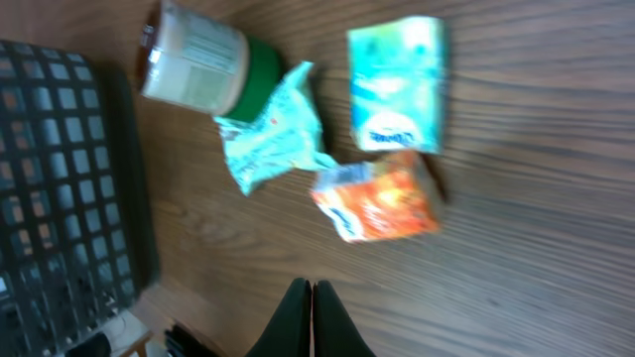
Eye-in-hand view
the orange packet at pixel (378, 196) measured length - 2.9 in
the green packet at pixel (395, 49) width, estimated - 2.1 in
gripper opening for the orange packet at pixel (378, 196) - 2.0 in
